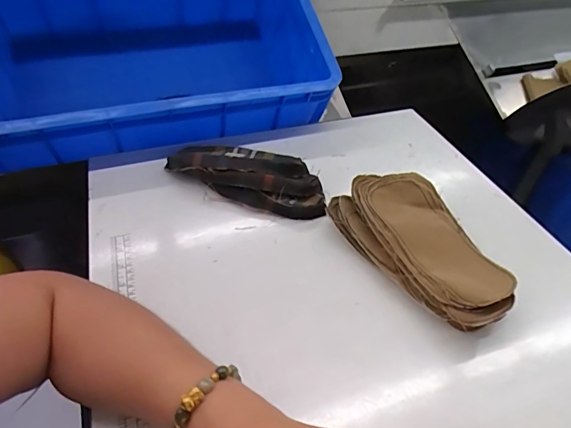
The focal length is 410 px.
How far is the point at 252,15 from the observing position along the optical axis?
34.19 inches

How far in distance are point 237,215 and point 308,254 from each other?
0.332ft

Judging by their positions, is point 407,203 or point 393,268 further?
point 407,203

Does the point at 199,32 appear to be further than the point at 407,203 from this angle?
Yes

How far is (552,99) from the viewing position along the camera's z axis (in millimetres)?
1140

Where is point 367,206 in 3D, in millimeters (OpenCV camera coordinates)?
(96, -9, 490)

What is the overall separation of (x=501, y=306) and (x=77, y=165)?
1.853 ft

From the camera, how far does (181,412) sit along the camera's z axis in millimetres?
275

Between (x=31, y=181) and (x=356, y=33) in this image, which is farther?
(x=356, y=33)

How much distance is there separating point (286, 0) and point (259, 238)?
1.617 ft

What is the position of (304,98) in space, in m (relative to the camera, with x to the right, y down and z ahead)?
(0.028, -0.173, 0.625)

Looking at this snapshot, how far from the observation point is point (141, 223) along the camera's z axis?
1.604 ft

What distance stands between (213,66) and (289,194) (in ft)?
1.619

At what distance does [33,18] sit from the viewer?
29.12 inches

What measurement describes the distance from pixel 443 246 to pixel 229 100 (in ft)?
1.106

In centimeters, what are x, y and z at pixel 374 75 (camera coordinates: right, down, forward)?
(36.5, -56.4, 171.0)

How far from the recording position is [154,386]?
29.5 centimetres

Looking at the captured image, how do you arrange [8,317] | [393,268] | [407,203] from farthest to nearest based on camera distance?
[407,203]
[393,268]
[8,317]

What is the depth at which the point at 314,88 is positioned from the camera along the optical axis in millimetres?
612

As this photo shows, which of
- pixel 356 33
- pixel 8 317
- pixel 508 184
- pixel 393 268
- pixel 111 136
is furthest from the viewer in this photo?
pixel 508 184

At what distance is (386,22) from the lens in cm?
104.1

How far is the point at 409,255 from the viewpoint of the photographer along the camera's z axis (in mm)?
438

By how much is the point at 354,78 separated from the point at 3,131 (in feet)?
4.681
